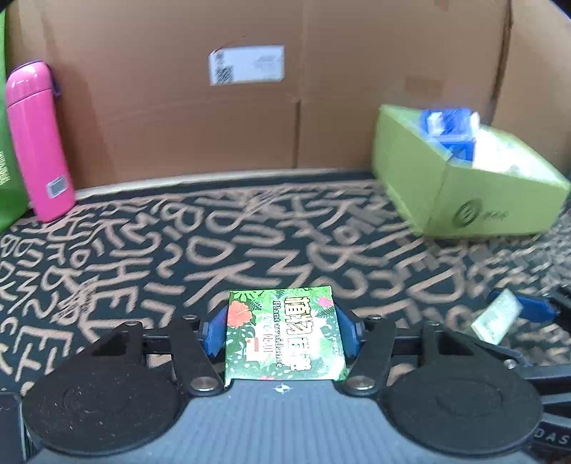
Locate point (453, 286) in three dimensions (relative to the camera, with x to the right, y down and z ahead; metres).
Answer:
(0.143, 0.036, 0.187)

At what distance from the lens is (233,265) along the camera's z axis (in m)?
0.20

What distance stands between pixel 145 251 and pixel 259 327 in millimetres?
145

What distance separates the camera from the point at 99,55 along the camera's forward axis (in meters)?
0.18

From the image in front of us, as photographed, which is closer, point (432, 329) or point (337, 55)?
point (432, 329)

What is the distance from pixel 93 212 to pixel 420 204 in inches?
13.49

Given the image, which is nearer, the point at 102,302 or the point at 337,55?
the point at 102,302

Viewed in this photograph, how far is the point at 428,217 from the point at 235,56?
0.820 ft

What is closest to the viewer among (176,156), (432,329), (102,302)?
(432,329)

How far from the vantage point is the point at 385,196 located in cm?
28.5

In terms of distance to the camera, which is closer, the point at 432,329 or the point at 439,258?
the point at 432,329

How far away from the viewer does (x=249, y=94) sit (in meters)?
0.26

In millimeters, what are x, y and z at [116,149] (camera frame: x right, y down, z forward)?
(-202, -114, 265)

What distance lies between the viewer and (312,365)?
0.323ft

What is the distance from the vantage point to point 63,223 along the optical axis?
0.744 ft

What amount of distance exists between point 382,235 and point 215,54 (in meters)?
0.25

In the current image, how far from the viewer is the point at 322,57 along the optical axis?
23.7 cm

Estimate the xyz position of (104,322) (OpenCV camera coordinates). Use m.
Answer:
(-0.124, 0.055, 0.149)

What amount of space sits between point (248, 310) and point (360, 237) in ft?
0.48

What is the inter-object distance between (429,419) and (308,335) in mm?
69

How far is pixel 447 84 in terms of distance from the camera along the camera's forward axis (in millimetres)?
264

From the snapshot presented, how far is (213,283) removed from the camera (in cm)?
18.4

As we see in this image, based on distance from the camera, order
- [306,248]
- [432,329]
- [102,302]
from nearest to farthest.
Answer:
[432,329]
[102,302]
[306,248]
